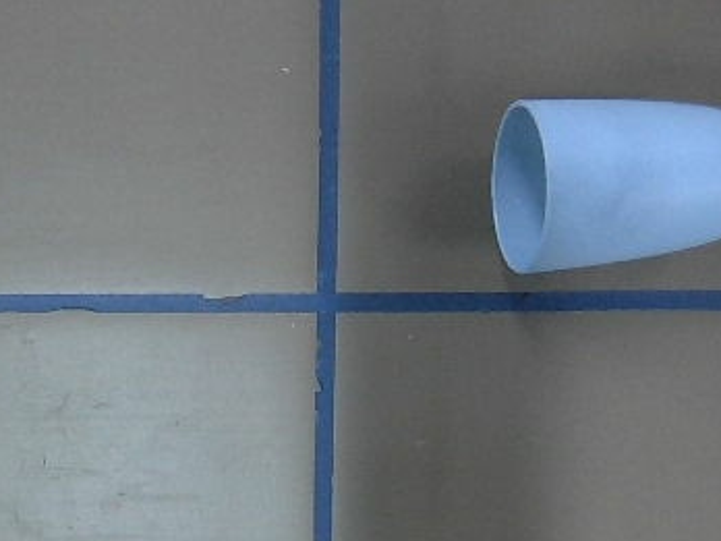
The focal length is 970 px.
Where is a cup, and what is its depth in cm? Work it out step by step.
Pixel: (597, 181)
Edge pixels: (632, 100), (632, 258)
Apparent size = 258 - 100 = 158 px
Physical size ≈ 7.0 cm
Depth = focal length · physical size / apparent size = 970 · 7.0 / 158 = 43.0 cm
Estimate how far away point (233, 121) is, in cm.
48.6
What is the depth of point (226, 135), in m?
0.49
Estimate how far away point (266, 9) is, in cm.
47.5
